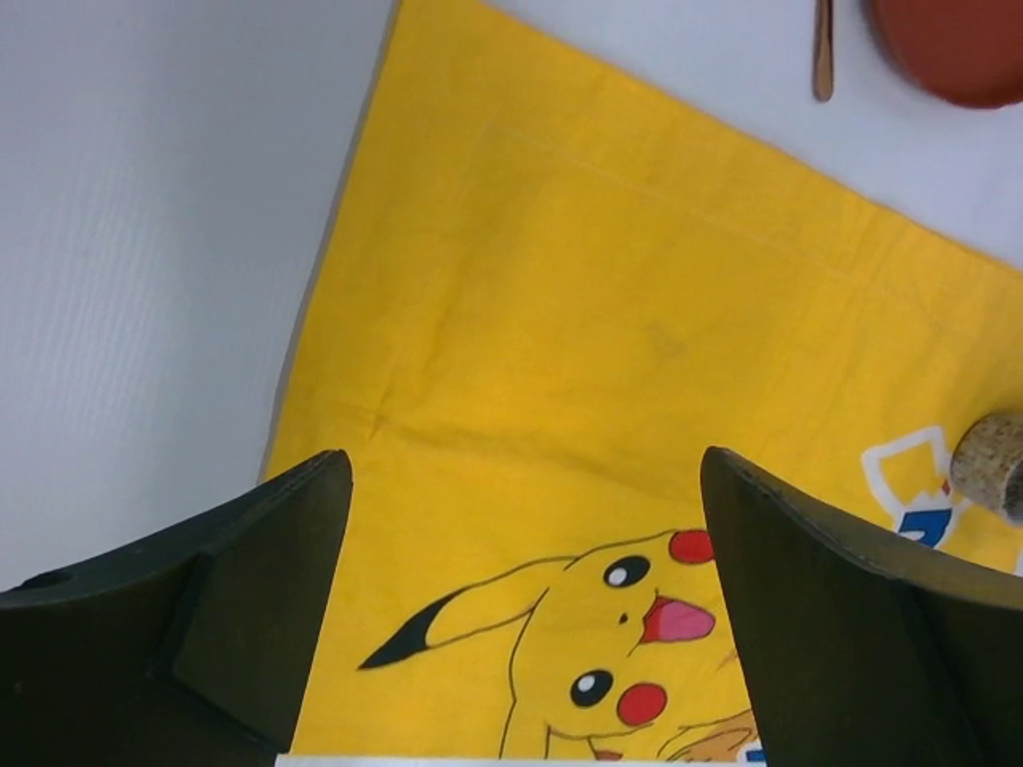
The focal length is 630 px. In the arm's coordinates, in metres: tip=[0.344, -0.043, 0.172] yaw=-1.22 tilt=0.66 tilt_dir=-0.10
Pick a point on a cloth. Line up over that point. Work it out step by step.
Cloth: at (584, 286)
Where the gripper would land: (423, 337)
Gap right in the image ≈ 0.080 m
Gap up in the image ≈ 0.020 m
Image right, in the arm's axes = (cos(yaw), sin(yaw)) = (cos(-1.22), sin(-1.22)) = (0.344, -0.939)
Image up, in the arm's axes = (-sin(yaw), cos(yaw)) = (0.939, 0.344)
Move = gap right × image right + gap up × image up = 0.080 × (0.344, -0.939) + 0.020 × (0.939, 0.344) = (0.046, -0.068) m
Target = tip + move = (0.344, -0.043) + (0.046, -0.068) = (0.390, -0.111) m
Distance to move = √(0.046² + (-0.068)²) = 0.082 m
Lined up before moving (within 0.02 m)? 0.082 ≥ 0.02, so no
